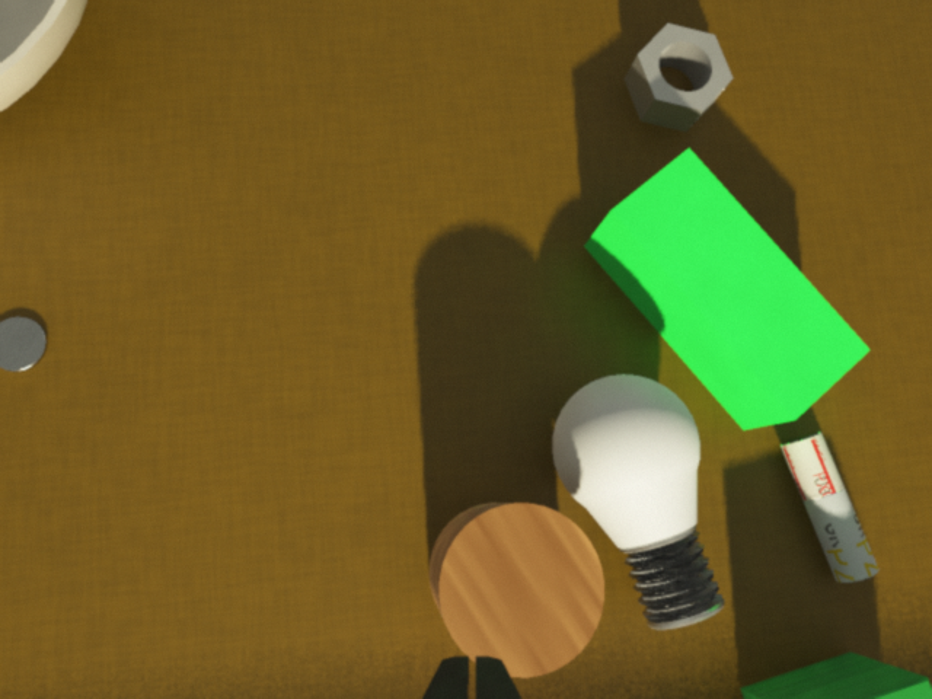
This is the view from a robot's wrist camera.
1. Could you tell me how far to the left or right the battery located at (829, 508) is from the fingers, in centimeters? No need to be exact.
right 12 centimeters
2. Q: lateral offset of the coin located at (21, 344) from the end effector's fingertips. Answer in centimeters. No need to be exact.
left 15 centimeters
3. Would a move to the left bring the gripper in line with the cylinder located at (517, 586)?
no
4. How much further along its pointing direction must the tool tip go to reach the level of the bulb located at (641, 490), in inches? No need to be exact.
4 inches
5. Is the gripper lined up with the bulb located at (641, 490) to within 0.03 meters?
no
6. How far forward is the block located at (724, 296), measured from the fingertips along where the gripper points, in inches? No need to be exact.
5 inches
